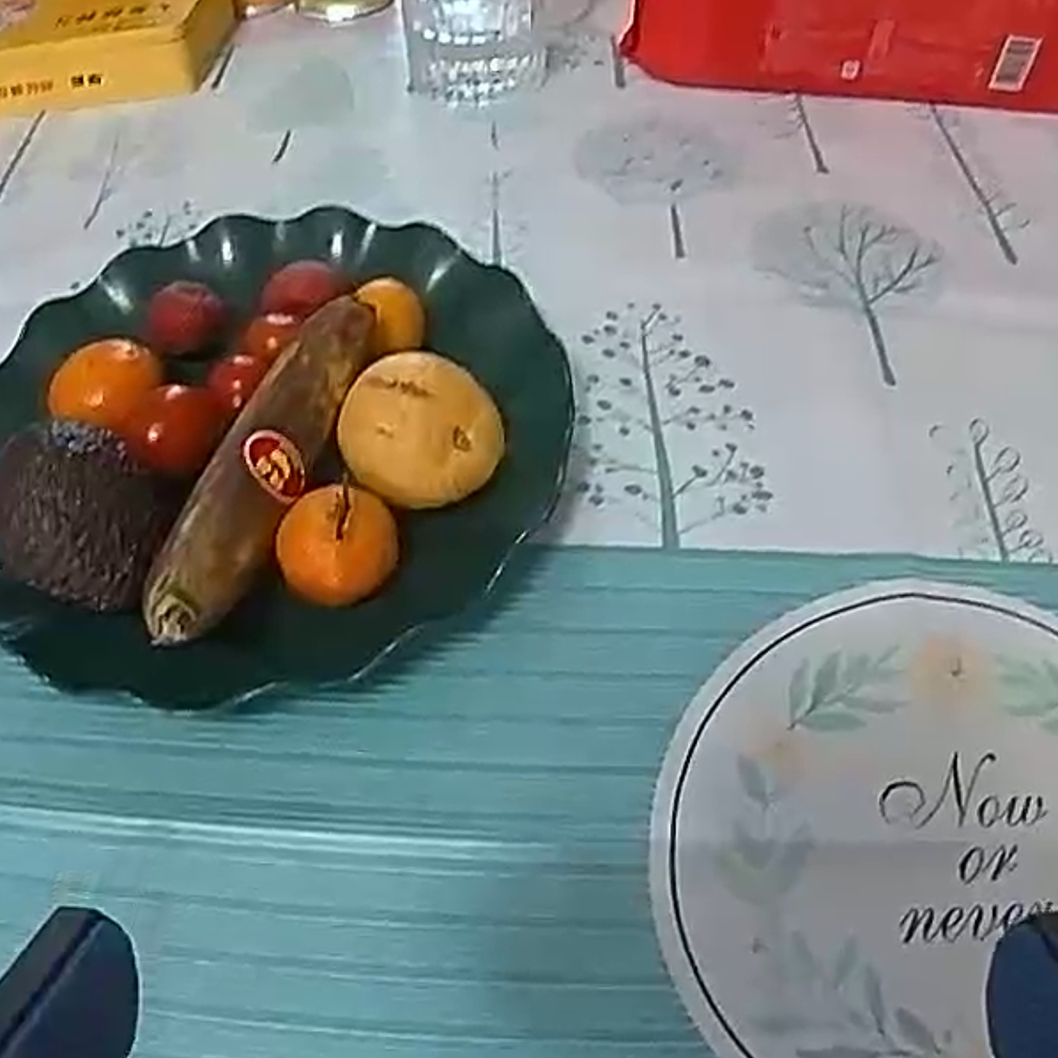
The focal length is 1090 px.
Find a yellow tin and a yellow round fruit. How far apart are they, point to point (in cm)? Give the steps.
Yellow tin: at (80, 36), depth ≈ 51.7 cm
Yellow round fruit: at (420, 434), depth ≈ 34.6 cm
Gap across the image ≈ 35.7 cm
Depth gap = 51.7 - 34.6 = 17.1 cm
Straight-line distance = sqrt(gap across the image^2 + depth gap^2) = sqrt(35.7^2 + 17.1^2) = 39.6 cm
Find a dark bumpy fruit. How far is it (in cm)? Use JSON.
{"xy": [71, 513], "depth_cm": 32.2}
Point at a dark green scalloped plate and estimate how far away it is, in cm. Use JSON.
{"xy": [505, 345], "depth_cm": 41.0}
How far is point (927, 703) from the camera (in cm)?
35.0
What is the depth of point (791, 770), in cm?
33.7
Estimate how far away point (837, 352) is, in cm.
43.7
